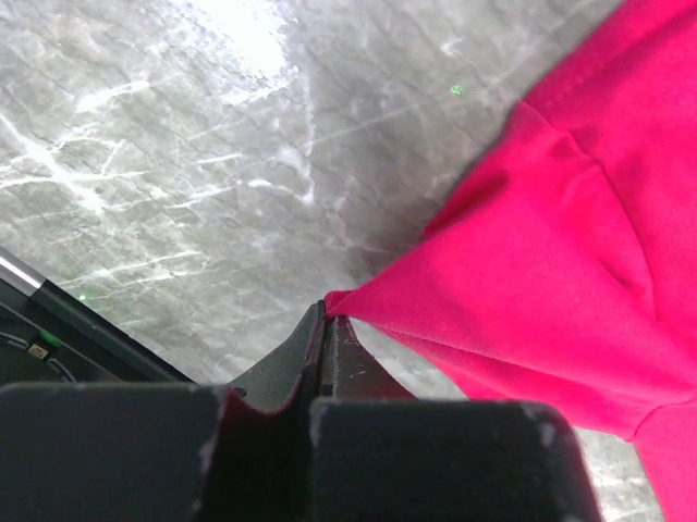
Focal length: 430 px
**What depth would a depth sensor at the camera report for pixel <151, 243>, in centimeters? Format: JSON**
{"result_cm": 17.4}

**Find the depth of pixel <577, 200>. Use centimeters. Format: JSON**
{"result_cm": 15.6}

**I'd like the distance from the camera to pixel <613, 455>. Use centimeters. Format: JSON**
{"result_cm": 25.4}

**Please tell me the depth of pixel <484, 236> as seen from the camera. Use centimeters. Format: JSON**
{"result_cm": 16.0}

**Estimate depth: pixel <610, 39>. Use centimeters. Format: JSON**
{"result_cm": 12.7}

**Tell me the distance between the camera and pixel <636, 74>. Use centimeters. Format: JSON**
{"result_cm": 12.9}

